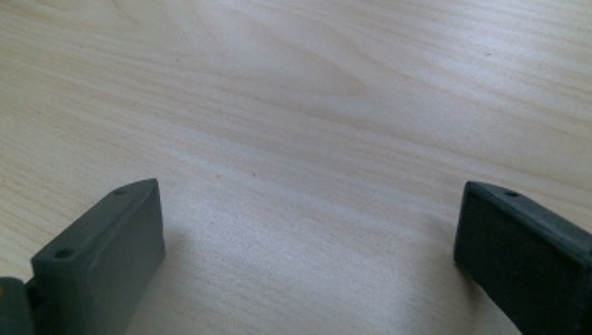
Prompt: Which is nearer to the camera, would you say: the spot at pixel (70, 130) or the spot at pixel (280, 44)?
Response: the spot at pixel (70, 130)

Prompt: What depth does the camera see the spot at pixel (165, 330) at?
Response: about 9.0 cm

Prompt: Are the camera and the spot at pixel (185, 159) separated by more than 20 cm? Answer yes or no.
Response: no

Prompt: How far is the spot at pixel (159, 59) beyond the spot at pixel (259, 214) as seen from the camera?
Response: about 2.9 cm

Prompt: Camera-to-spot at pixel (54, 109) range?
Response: about 12.3 cm

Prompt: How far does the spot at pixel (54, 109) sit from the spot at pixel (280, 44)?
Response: about 8.6 cm

